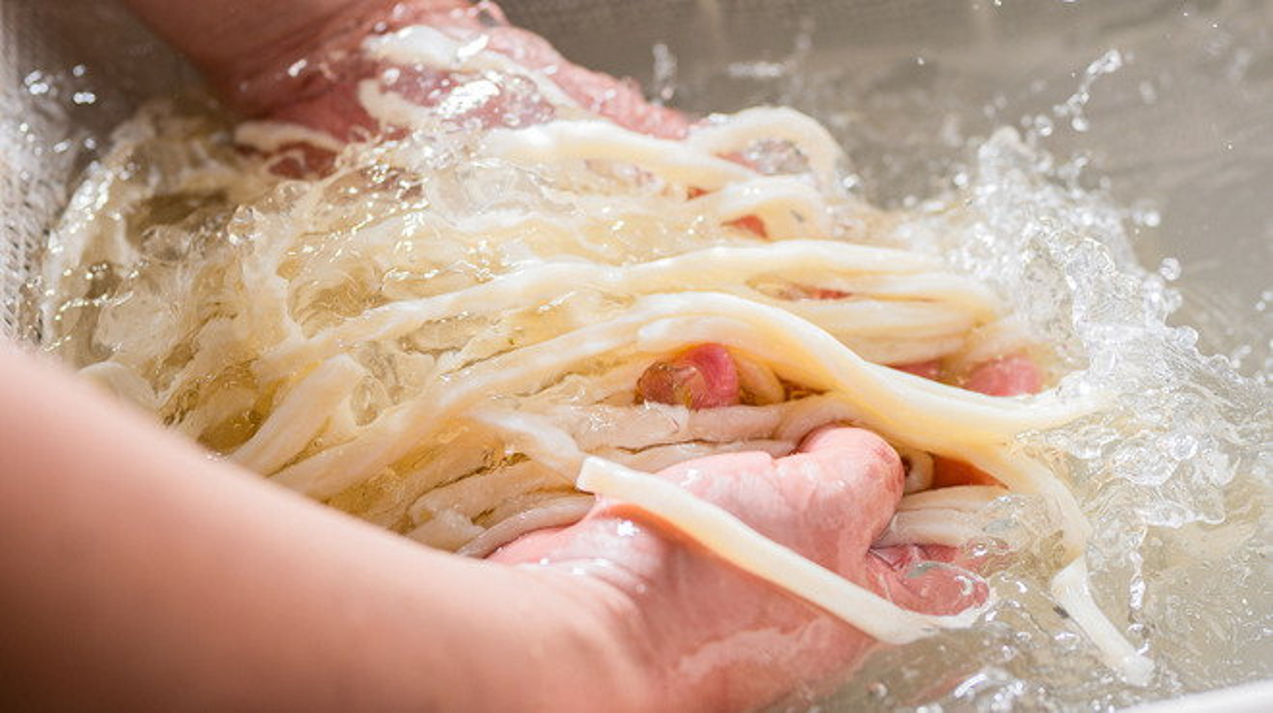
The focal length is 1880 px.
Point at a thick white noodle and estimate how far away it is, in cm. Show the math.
Position in the image: (768, 555)
Edges: (583, 471), (969, 625)
Size in pixels = √((969 - 583)² + (625 - 471)²) = 416 px
True size ≈ 10.0 cm
Depth = focal length × true size / size in pixels = 1880 × 10.0 / 416 = 45.2 cm
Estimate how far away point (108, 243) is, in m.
0.572
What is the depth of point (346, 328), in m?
0.501
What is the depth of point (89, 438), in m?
0.370
